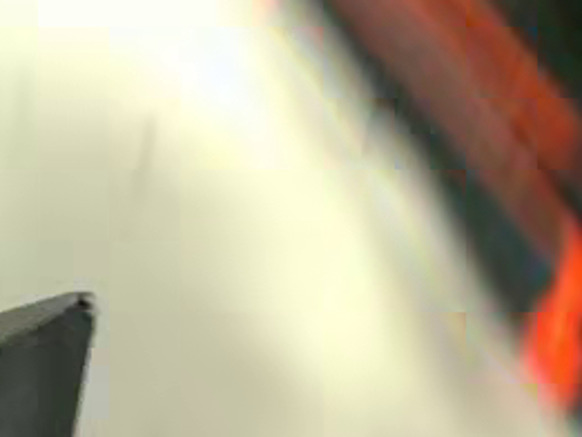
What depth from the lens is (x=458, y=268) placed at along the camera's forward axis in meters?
0.157

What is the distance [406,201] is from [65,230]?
60 mm

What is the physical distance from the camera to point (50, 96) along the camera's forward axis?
16.3 centimetres

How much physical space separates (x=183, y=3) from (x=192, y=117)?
0.024 meters

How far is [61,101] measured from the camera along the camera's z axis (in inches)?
6.43

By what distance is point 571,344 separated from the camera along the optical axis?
14.4 cm

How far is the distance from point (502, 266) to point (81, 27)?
8.9 cm

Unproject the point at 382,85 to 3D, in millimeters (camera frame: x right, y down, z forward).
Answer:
(17, -24, 165)

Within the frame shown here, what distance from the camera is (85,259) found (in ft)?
0.503

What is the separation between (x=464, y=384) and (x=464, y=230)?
0.089 ft

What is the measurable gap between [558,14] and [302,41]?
0.049 m

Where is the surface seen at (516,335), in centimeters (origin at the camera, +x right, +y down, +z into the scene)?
(3.9, 2.0, 15.1)

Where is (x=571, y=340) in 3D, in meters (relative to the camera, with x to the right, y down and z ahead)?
(0.047, 0.020, 0.145)

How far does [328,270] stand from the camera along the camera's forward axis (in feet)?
0.511

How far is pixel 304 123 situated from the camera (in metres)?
0.165

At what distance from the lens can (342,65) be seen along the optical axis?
0.169m

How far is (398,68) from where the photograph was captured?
6.43 inches
